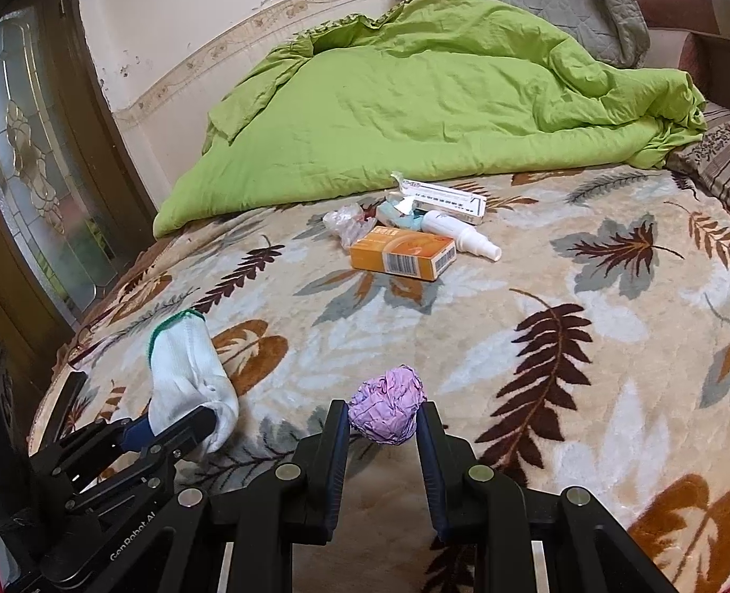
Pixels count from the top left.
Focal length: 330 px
Q1. Find the long white carton. Give the pixel, then the depth in centimetres. Write missing for anything that's not in the picture.
A1. (450, 198), 36.8 centimeters

Q2. Distance of the surface at (181, 384) relative to the surface at (278, 124), in centimetres?
A2. 61.3 centimeters

Q3. Please tell me whether the white spray bottle seen at (460, 234) or the surface at (394, 356) is farther from the camera. Write missing for anything that's not in the picture.
A3. The white spray bottle seen at (460, 234)

Q4. Locate a green quilt and estimate the distance from the camera (centimetres). Write missing for anything that's not in the picture.
A4. (411, 107), 54.5 centimeters

Q5. Looking at this photo, what's the depth of the surface at (388, 351), in centimetres?
A5. 23.8 centimeters

Q6. Give me the range from the camera to the crumpled purple paper ball seen at (385, 405). (Unit: centimetres)
Write missing for anything that's not in the picture.
A6. 11.7 centimeters

